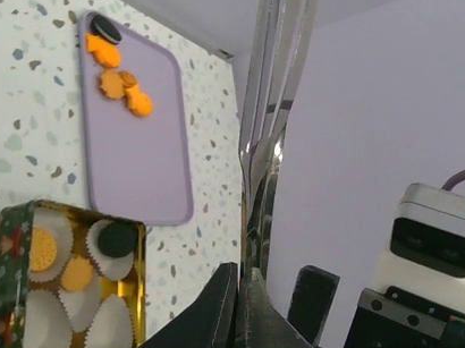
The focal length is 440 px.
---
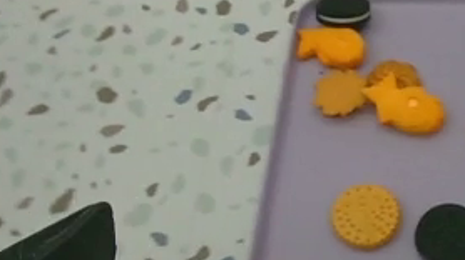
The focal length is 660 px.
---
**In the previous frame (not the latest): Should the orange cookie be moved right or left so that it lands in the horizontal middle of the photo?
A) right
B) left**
A) right

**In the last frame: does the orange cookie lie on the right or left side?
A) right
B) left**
A) right

